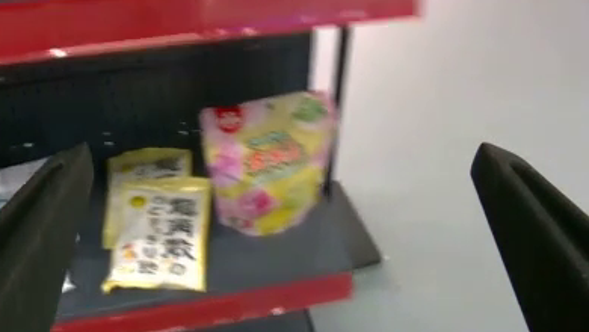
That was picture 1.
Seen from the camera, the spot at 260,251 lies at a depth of 709 mm.
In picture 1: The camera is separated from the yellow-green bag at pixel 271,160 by 655 mm.
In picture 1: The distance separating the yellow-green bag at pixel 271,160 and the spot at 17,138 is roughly 422 mm.
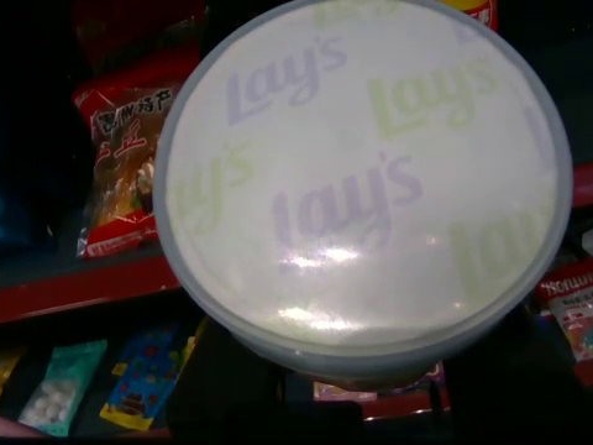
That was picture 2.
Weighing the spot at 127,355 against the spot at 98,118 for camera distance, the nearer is the spot at 98,118.
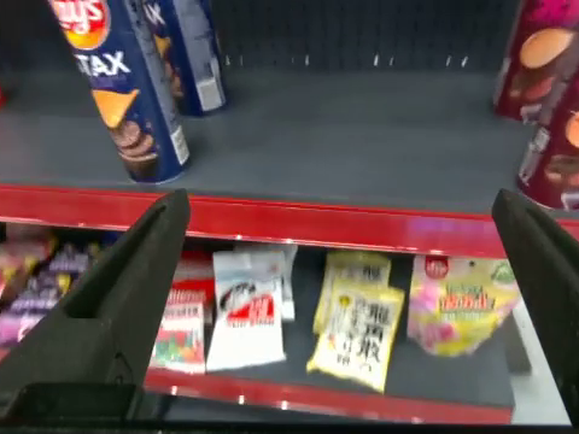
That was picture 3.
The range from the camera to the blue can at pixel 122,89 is 324 mm.
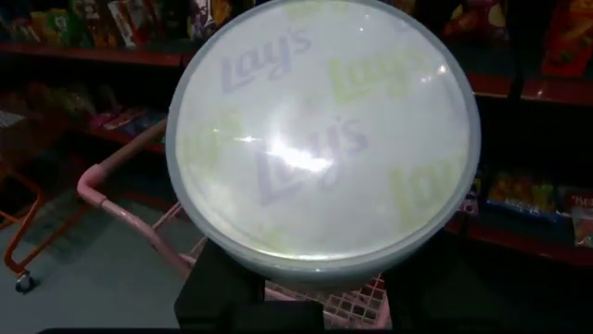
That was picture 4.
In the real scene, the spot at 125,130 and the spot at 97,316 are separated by 870 mm, point to point.
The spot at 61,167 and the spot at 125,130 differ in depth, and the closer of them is the spot at 125,130.
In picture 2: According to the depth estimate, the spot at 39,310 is 503 mm from the camera.
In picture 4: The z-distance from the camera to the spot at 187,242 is 1457 mm.
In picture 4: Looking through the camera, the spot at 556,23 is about 564 mm away.
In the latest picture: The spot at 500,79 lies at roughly 585 mm from the camera.
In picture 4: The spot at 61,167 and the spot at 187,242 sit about 1303 mm from each other.
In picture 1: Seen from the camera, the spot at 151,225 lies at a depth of 695 mm.
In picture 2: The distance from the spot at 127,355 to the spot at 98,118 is 573 mm.
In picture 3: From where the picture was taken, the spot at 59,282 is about 864 mm away.
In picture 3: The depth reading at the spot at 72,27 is 289 mm.
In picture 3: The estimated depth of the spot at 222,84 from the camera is 490 mm.
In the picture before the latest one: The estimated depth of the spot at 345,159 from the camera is 409 mm.
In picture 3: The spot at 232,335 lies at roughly 721 mm from the camera.
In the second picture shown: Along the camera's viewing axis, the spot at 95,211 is 517 mm out.
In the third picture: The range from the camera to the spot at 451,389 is 642 mm.
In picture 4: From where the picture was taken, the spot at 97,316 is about 1342 mm away.
